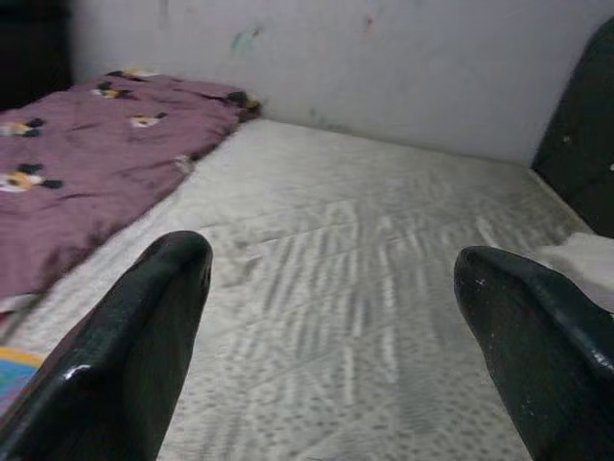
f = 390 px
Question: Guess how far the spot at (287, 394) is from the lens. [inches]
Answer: 19.9 in

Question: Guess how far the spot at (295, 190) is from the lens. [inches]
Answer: 40.3 in

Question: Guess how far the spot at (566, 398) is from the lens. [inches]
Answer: 2.5 in

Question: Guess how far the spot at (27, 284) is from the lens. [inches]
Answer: 22.6 in

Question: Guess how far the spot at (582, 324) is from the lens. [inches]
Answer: 2.5 in

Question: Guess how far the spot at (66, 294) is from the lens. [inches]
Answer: 23.8 in

